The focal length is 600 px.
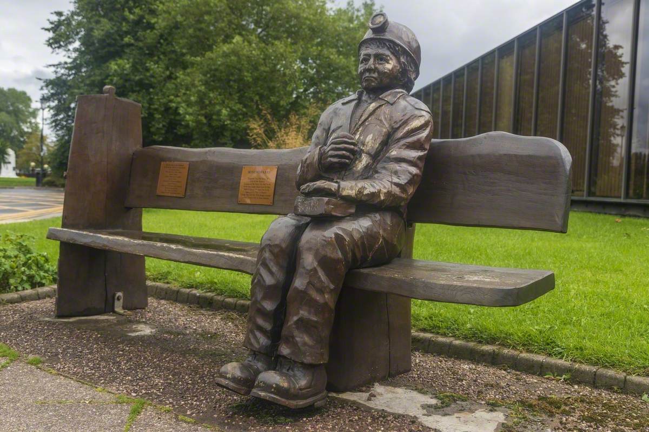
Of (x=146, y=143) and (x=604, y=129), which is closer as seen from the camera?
(x=604, y=129)

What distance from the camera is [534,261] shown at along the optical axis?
529 centimetres

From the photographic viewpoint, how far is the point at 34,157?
73312 mm

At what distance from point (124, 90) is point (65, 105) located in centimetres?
402

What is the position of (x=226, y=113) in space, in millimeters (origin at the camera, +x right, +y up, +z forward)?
(-3086, 3239, 18969)

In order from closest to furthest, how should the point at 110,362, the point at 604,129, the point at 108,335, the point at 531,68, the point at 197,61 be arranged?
the point at 110,362, the point at 108,335, the point at 604,129, the point at 531,68, the point at 197,61

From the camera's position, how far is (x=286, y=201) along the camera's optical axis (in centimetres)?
371

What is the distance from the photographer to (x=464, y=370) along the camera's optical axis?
323cm

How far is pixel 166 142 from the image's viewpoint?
21344 millimetres

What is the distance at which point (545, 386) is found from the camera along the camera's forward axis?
2.99 metres

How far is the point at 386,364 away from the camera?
3049mm

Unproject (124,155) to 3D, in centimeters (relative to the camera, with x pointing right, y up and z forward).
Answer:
(-155, 47, 468)

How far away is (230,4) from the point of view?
21031mm

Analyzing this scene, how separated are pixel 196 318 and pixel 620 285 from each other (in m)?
3.07

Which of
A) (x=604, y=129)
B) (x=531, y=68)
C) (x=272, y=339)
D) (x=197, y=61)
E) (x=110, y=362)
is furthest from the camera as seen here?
(x=197, y=61)

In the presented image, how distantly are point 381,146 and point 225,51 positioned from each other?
57.1ft

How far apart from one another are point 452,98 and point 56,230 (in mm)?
16175

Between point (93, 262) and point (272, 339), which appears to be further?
point (93, 262)

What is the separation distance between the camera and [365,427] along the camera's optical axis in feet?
8.02

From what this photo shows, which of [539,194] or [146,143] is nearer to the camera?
[539,194]

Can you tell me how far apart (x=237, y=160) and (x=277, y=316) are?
1.75 metres

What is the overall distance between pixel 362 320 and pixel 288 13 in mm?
20631

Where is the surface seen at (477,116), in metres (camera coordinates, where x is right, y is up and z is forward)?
(4.20, 2.73, 16.52)
